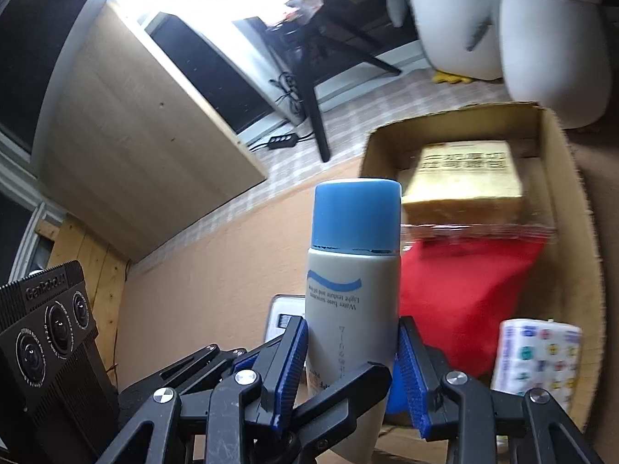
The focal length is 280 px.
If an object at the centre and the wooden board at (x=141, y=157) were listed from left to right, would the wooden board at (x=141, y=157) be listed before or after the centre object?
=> Before
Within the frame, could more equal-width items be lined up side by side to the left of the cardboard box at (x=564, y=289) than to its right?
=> Yes
